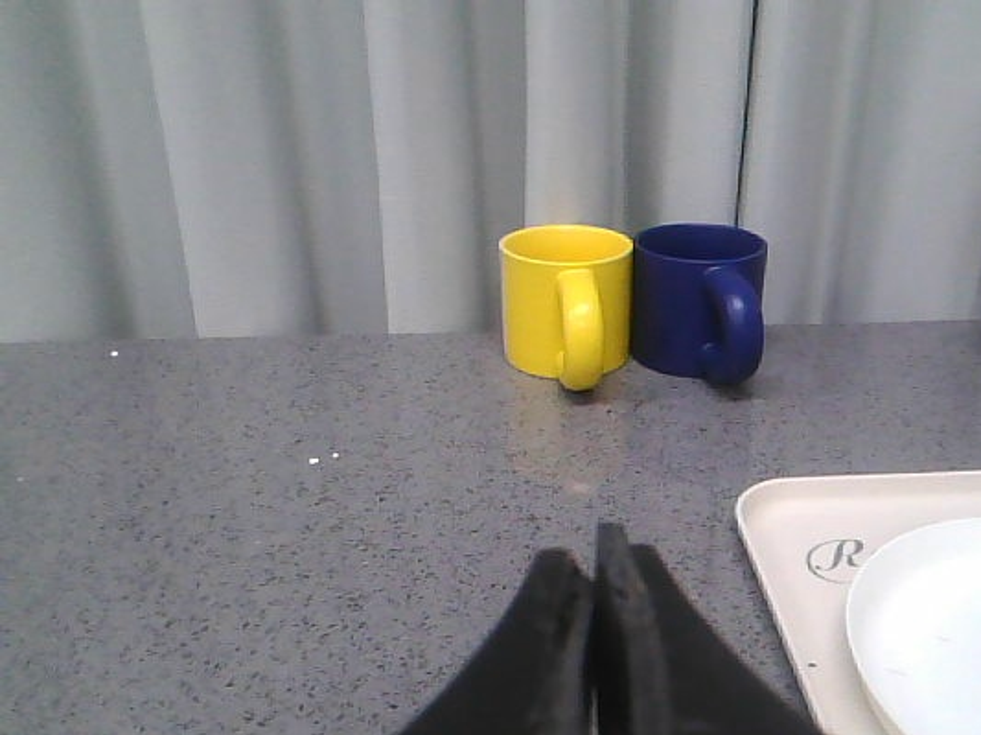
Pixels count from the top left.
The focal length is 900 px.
Input: Assuming the camera doesn't move, which way should the blue mug at (696,323) be pushed sideways so it sits in the horizontal centre of the image?
Output: left
Input: The yellow mug at (565,271) narrower than 5 centimeters? Write 1 for yes and 0 for no.
Output: 0
